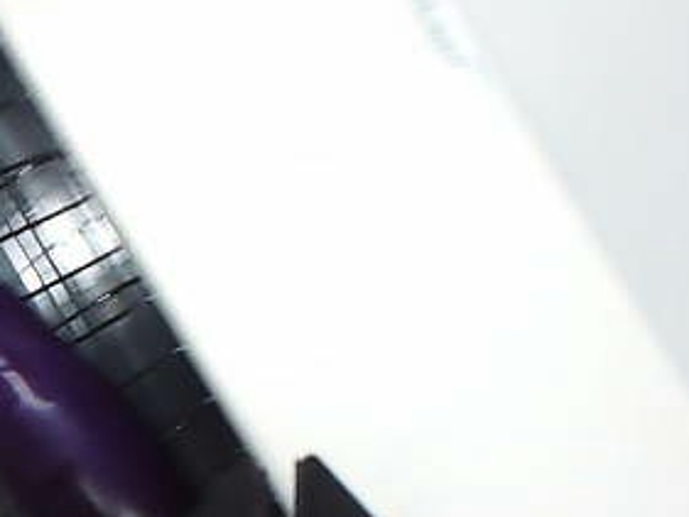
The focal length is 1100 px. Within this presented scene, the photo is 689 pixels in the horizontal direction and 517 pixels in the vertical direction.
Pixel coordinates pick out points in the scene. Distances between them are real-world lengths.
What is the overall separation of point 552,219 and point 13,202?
22.8 cm

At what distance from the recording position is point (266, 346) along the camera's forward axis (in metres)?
0.29

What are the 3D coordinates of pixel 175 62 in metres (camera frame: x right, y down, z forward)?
(-0.047, -0.055, 0.306)

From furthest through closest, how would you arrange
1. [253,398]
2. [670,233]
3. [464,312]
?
[670,233] → [464,312] → [253,398]

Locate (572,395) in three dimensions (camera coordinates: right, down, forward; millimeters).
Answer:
(77, 46, 380)

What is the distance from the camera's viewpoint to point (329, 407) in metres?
0.29

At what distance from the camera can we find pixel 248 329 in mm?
286

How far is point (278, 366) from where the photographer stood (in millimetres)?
289

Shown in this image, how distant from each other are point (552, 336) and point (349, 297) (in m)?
0.10

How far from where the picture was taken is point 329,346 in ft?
1.00

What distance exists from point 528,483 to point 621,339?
97mm

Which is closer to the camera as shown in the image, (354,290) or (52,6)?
(52,6)

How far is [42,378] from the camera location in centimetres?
33.6

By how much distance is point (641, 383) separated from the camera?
1.363 feet

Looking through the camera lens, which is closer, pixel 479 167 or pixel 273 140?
pixel 273 140

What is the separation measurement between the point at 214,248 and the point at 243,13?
8.7 cm

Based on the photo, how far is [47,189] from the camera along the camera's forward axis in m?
0.48

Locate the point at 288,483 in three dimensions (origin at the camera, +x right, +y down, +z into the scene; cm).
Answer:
(-1.4, 5.6, 27.5)

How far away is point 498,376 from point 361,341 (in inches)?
2.40

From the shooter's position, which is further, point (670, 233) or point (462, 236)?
point (670, 233)

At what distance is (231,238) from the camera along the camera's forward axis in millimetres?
294

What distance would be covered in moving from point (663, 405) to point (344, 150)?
16.6 cm

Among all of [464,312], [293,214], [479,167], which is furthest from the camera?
[479,167]
